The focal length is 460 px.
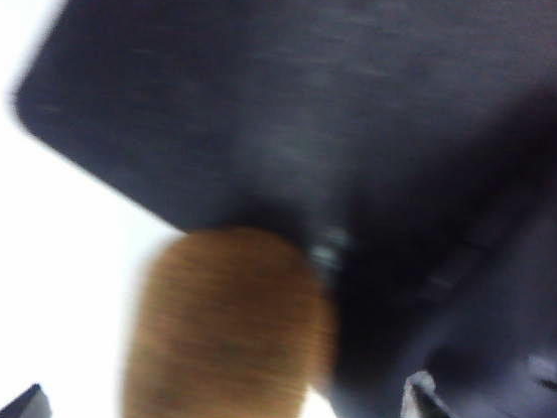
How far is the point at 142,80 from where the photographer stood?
130mm

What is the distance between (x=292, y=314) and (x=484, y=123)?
80 mm

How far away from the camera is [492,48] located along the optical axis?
0.131 metres

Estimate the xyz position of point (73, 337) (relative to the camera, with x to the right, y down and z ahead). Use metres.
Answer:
(-0.068, 0.043, 0.151)

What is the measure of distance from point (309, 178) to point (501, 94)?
2.35 inches

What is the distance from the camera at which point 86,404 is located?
0.517 ft

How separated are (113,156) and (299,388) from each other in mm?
84

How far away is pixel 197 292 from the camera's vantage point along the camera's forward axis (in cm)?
11.1

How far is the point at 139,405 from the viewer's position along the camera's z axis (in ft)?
0.361

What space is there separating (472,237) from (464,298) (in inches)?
0.72

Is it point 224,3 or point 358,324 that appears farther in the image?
point 358,324

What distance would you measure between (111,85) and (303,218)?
0.224 ft

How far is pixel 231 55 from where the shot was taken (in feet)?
0.424

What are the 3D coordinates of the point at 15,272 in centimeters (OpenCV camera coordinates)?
(-8.4, 2.0, 14.4)

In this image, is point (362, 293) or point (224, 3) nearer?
point (224, 3)

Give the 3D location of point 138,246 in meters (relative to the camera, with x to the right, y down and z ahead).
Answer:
(-0.045, 0.012, 0.145)

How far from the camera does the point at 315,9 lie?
0.127 m

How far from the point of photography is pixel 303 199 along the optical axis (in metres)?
0.140

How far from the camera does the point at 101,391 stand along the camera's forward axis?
157 mm

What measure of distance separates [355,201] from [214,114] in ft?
0.163
